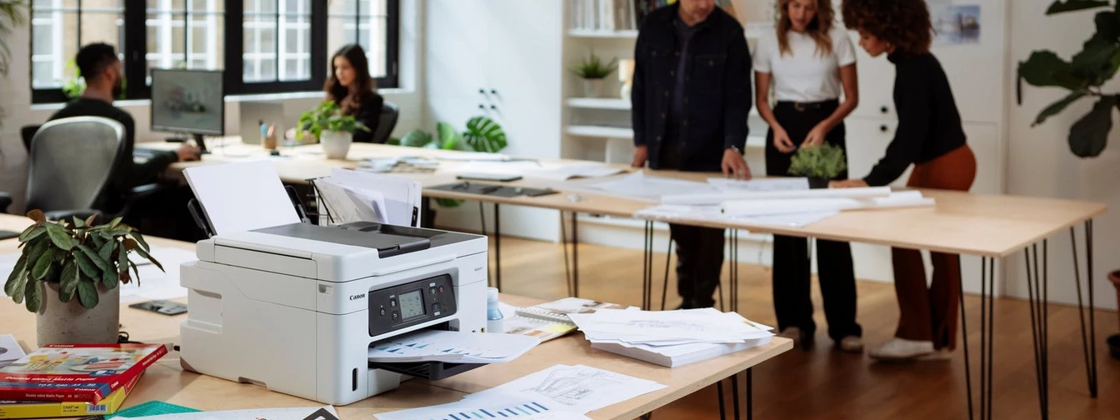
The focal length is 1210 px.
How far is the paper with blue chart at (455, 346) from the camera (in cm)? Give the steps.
Endpoints: (374, 346), (533, 348)
Real size ~ 25.5 cm
Apparent size = sqrt((533 - 374)**2 + (348 - 346)**2) = 159 px
Depth = focal length * real size / apparent size = 1210 * 25.5 / 159 = 194.1 cm
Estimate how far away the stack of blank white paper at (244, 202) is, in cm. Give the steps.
Endpoints: (194, 218), (294, 202)
Real size ~ 18.7 cm
Apparent size = sqrt((294 - 194)**2 + (218 - 202)**2) = 101 px
Depth = focal length * real size / apparent size = 1210 * 18.7 / 101 = 224.0 cm
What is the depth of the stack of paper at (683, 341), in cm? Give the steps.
Endpoints: (583, 335), (775, 335)
Real size ~ 36.0 cm
Apparent size = 775 - 583 = 192 px
Depth = focal length * real size / apparent size = 1210 * 36.0 / 192 = 226.9 cm
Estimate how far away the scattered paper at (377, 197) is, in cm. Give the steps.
Endpoints: (317, 192), (421, 196)
Real size ~ 19.7 cm
Apparent size = sqrt((421 - 317)**2 + (196 - 192)**2) = 104 px
Depth = focal length * real size / apparent size = 1210 * 19.7 / 104 = 229.2 cm
